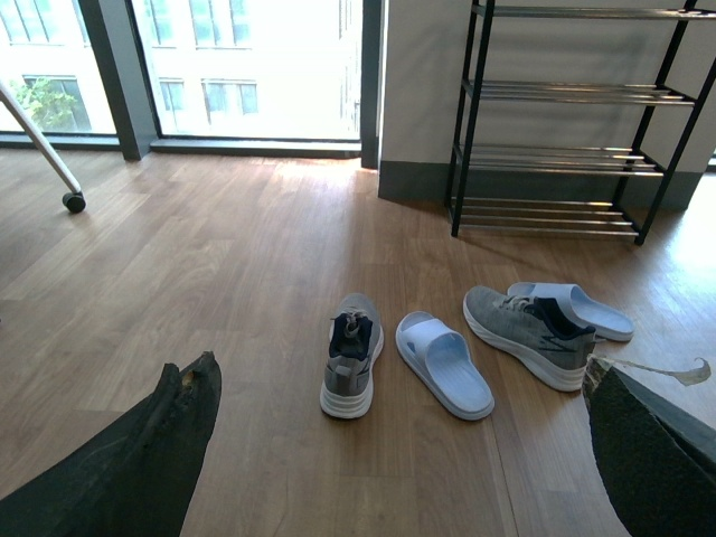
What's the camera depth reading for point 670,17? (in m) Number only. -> 0.91
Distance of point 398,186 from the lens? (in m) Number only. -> 1.31
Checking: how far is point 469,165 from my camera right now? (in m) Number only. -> 1.13
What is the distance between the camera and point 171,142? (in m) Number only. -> 1.78
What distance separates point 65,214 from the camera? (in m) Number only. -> 1.34
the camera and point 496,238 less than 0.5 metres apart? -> No
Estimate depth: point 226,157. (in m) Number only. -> 1.75
